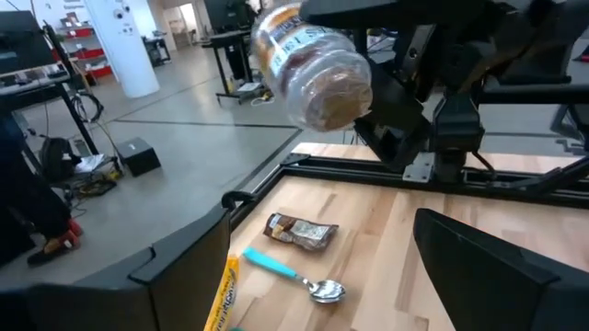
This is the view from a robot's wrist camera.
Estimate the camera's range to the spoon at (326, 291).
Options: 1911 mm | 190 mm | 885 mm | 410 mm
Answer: 410 mm
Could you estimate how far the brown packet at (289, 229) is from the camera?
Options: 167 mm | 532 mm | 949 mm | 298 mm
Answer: 532 mm
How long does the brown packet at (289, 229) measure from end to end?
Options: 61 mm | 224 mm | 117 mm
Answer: 117 mm
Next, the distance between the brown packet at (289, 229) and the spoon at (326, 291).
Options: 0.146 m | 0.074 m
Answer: 0.146 m
